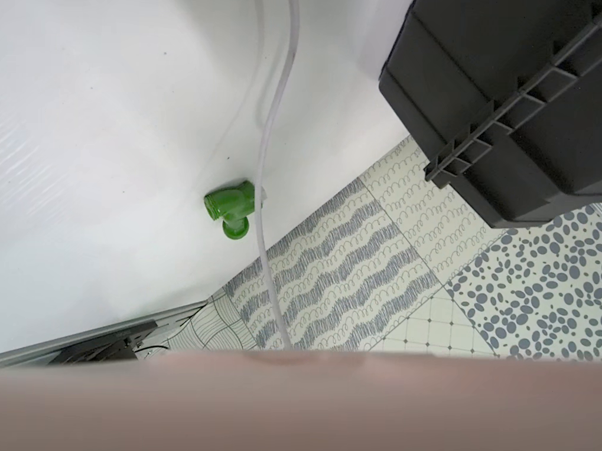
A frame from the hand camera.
Say the depth of pixel (269, 262). (in cm) Roughly is fine.
81 cm
How distant is pixel (488, 41) from pixel (360, 283) in cm? Roughly is fine.
60 cm
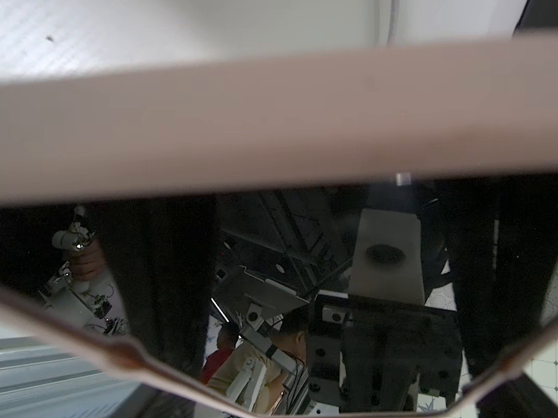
Say the depth of pixel (83, 55). (in cm) Roughly is fine.
13 cm
How distant is pixel (473, 25) from pixel (93, 37) in cm? Roughly is fine.
24 cm
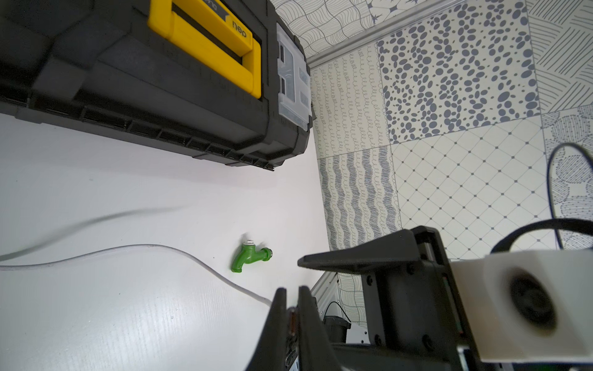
Say the depth of pixel (361, 141). (in cm) Roughly is fine.
73 cm
How distant is pixel (293, 169) from pixel (361, 141) in cm? Roughly is fine.
28 cm
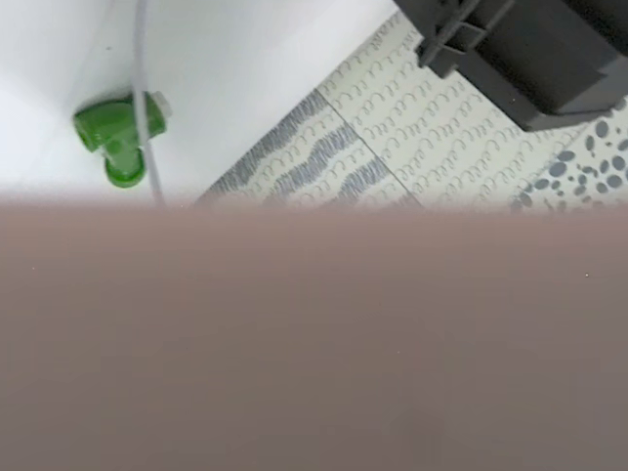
Say the depth of pixel (449, 188). (in cm) Roughly is fine.
83 cm
How distant is pixel (449, 188) from pixel (601, 78) in cm? Roughly is fine.
52 cm
